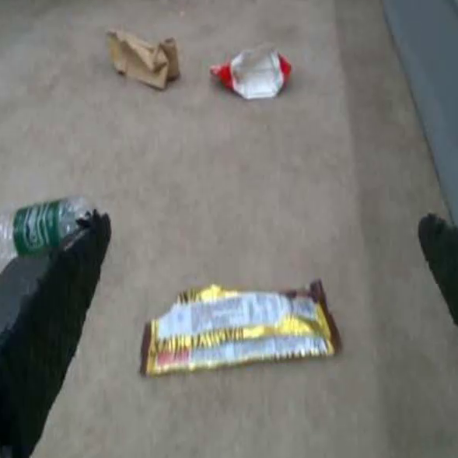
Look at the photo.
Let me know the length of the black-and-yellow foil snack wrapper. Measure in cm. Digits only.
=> 20.4
